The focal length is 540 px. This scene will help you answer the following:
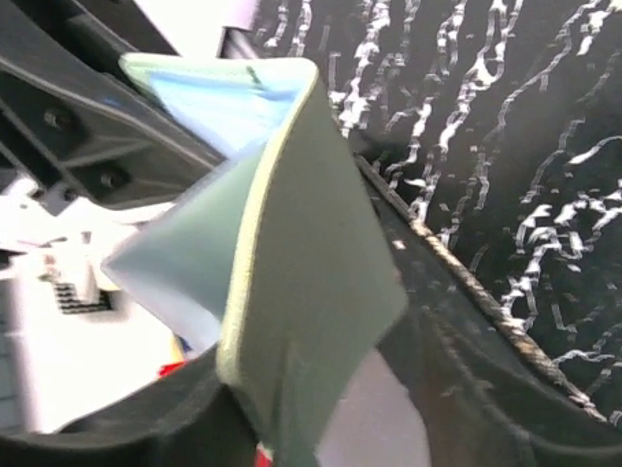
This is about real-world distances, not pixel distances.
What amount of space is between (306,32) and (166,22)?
8.97 inches

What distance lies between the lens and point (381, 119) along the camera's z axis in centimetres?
50.1

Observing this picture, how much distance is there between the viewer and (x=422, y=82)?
453 mm

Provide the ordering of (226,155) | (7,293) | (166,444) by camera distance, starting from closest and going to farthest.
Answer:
(166,444) → (226,155) → (7,293)

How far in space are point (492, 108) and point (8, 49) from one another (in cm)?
31.7

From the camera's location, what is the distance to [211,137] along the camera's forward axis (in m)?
0.173

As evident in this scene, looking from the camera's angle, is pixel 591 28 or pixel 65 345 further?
pixel 65 345

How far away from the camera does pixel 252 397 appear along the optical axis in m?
0.114

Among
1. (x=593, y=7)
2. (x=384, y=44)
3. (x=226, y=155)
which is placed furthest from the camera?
(x=384, y=44)

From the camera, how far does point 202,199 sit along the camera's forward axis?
157mm

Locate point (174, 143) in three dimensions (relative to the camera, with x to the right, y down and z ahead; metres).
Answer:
(-0.043, -0.029, 0.175)

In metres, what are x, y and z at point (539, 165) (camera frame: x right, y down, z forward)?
(0.157, -0.047, 0.360)

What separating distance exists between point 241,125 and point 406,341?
0.362 meters

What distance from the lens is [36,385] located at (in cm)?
240.2

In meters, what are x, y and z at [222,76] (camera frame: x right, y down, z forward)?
(-0.024, -0.044, 0.154)

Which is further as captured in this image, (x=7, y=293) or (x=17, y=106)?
(x=7, y=293)

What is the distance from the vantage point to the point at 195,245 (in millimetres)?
162

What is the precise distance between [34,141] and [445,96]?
0.319 m

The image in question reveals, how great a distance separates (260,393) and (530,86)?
0.325 metres

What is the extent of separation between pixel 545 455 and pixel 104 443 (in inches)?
1.98

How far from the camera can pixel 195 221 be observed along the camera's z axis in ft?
0.522

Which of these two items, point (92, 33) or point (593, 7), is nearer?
point (92, 33)

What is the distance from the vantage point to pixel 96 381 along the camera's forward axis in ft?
8.201
